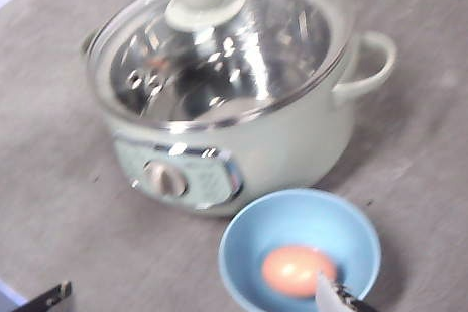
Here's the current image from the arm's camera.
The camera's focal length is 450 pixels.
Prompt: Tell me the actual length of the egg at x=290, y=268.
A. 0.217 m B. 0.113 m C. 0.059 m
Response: C

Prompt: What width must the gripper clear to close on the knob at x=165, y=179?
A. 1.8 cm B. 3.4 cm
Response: B

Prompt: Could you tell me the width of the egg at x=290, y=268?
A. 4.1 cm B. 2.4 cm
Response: A

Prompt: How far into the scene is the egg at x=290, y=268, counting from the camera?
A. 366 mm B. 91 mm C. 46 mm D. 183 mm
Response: A

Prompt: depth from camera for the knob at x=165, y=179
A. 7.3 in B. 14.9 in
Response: B

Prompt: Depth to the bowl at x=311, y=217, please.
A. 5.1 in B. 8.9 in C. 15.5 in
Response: C

